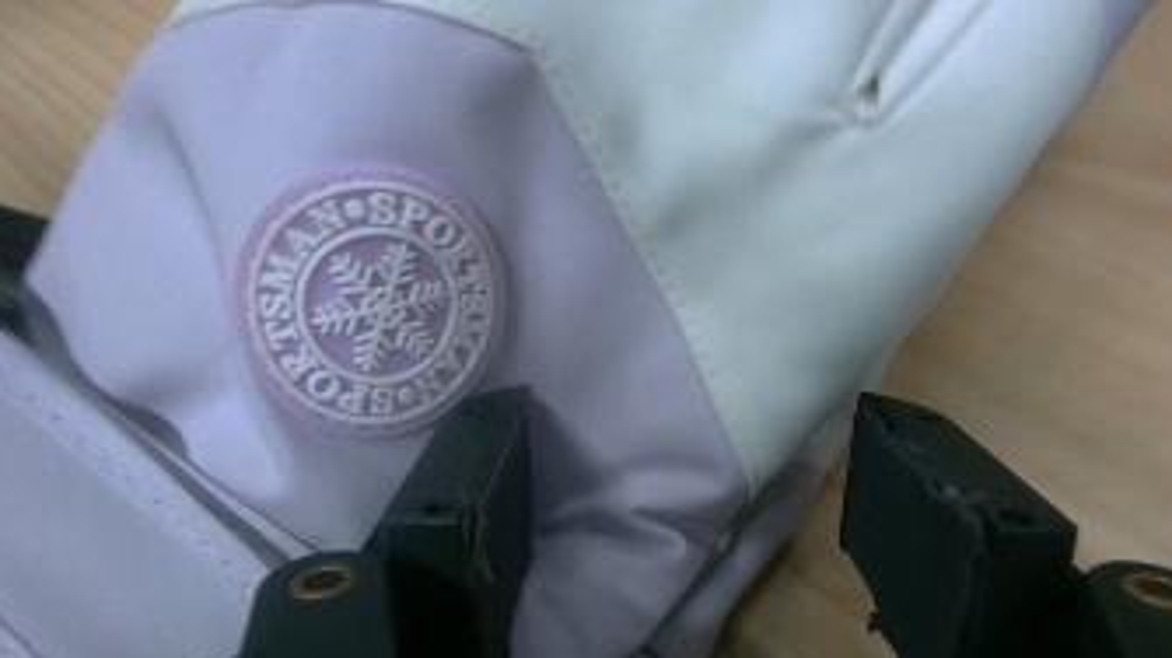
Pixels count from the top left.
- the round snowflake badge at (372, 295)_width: 2.9 centimetres
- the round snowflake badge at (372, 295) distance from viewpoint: 8.6 centimetres
